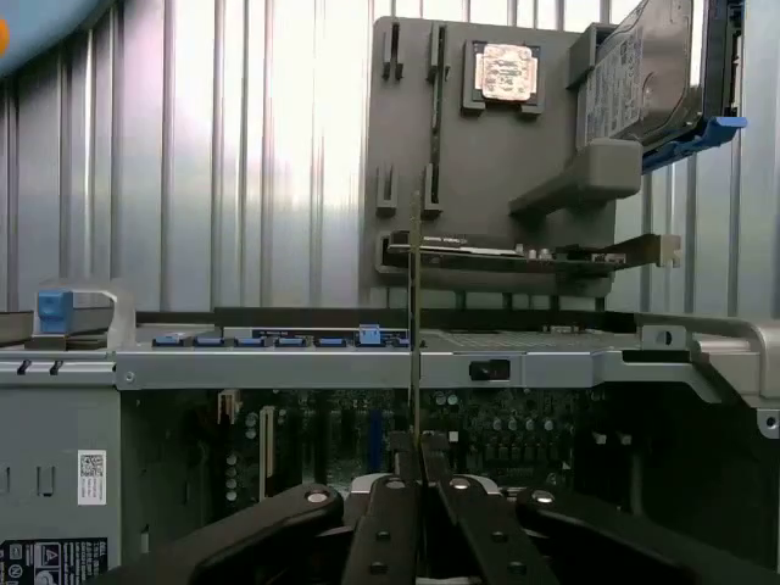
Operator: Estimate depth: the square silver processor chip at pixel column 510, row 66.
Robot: About 37.4cm.
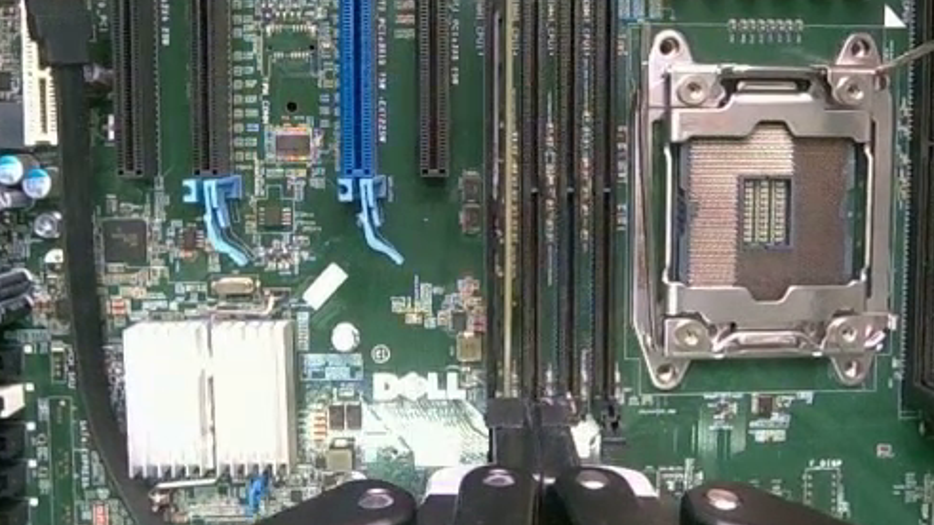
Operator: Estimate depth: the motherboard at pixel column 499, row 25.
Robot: About 20.9cm.
